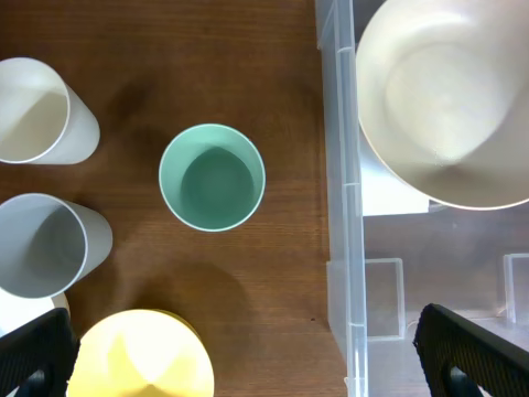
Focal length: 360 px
### Which way should the white cup located at <32, 122> slide to reach the farther side edge of the photo, right or left?
right

### Tap the green cup located at <211, 171> on its left side, camera view. Does the green cup located at <211, 171> end up closer or farther, relative to the white cup located at <32, 122>?
farther

### Suppose the image is cut down the middle and the two halves trade places. Would the part of the yellow bowl located at <142, 356> then sit in the right-hand half?
yes

